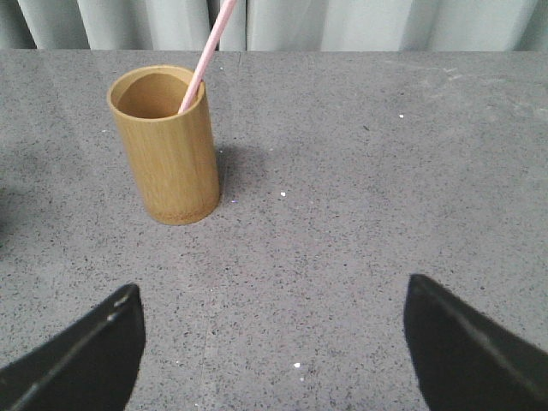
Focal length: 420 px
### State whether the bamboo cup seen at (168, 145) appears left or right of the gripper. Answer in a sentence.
To reach the bamboo cup seen at (168, 145), the hand has to go left.

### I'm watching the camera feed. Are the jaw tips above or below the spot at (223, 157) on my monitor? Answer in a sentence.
In the photo, the jaw tips are below the spot at (223, 157).

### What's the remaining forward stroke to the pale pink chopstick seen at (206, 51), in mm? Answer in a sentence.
Counting only the direction the gripper points, the pale pink chopstick seen at (206, 51) is ahead of the jaw tips by 261 millimeters.

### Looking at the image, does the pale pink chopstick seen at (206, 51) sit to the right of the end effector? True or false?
false

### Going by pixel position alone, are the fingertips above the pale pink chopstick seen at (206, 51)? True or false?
False.

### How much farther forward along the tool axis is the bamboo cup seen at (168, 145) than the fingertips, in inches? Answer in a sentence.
Along the gripper's pointing direction, the bamboo cup seen at (168, 145) lies ahead of the fingertips by 8.9 inches.

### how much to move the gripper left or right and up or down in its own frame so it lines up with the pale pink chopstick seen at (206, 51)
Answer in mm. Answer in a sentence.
The sideways and vertical offset from the gripper's axis to the pale pink chopstick seen at (206, 51) is 57 millimeters to the left and 60 millimeters up.

